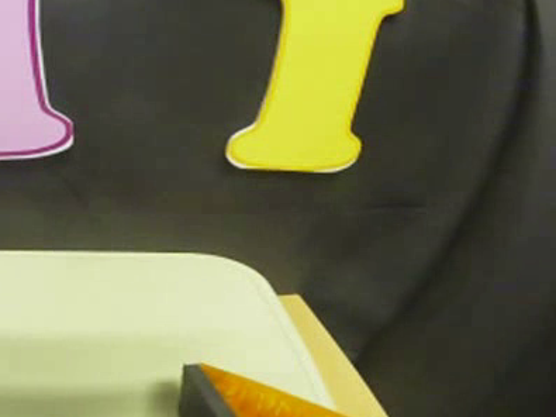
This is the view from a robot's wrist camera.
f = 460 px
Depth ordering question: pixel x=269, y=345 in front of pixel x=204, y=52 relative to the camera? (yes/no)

Yes.

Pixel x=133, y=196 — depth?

~0.468m.

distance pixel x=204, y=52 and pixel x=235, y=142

~0.118m.

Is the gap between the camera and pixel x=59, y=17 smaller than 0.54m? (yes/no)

Yes.

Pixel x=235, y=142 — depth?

~0.477m.

